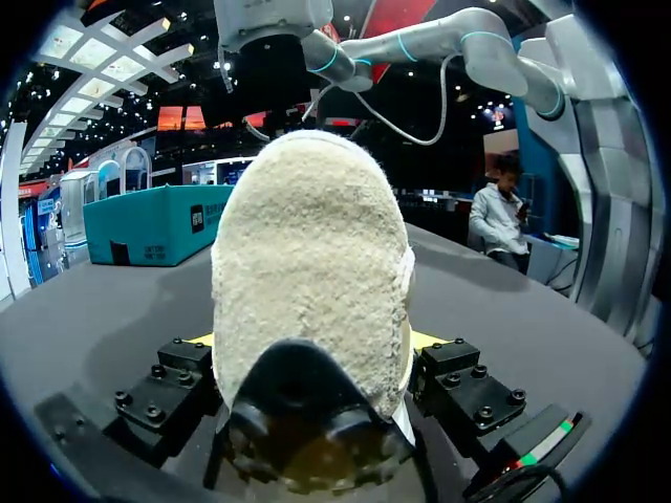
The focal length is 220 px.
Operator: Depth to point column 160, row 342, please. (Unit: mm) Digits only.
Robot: 140
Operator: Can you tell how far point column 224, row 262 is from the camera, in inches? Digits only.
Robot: 2.5
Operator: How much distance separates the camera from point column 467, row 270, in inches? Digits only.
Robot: 12.2
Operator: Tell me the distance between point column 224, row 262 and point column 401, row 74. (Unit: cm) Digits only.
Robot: 385.6
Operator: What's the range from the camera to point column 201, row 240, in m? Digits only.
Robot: 0.425
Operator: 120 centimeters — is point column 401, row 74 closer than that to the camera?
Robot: no
